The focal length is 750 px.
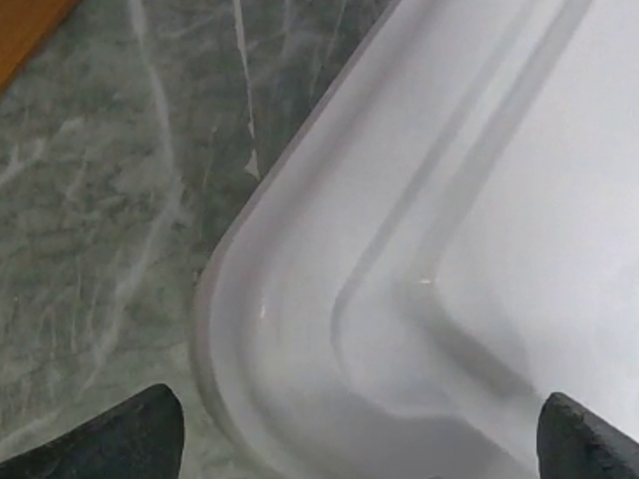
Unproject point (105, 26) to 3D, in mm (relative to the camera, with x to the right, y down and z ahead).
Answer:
(-78, -78, 295)

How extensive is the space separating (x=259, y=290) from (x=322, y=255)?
14 millimetres

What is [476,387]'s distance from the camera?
159mm

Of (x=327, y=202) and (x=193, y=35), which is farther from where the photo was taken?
(x=193, y=35)

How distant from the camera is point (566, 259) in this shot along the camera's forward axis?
0.561 feet

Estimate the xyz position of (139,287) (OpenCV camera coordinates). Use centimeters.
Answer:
(-6.7, 1.9, 29.1)

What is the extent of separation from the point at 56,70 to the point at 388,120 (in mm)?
172

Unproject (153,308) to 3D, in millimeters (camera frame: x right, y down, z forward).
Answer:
(-62, 27, 292)

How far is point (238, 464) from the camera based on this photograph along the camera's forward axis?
29.8cm

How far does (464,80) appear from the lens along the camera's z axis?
6.53 inches

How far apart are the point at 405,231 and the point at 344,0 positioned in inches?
7.85

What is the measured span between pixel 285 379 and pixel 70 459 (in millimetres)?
50

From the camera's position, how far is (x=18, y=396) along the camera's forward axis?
0.27m

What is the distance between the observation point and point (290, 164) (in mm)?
156

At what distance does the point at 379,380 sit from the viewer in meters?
0.15

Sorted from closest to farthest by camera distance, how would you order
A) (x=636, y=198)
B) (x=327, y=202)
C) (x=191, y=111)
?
(x=327, y=202), (x=636, y=198), (x=191, y=111)

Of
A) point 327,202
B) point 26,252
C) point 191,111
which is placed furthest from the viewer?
point 191,111

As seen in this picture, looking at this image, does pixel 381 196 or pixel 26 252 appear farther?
pixel 26 252

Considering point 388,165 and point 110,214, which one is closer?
point 388,165

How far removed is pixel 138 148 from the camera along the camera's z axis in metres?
0.29

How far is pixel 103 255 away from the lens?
287 millimetres

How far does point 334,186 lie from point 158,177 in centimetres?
15.8

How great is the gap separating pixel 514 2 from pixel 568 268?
6.2cm
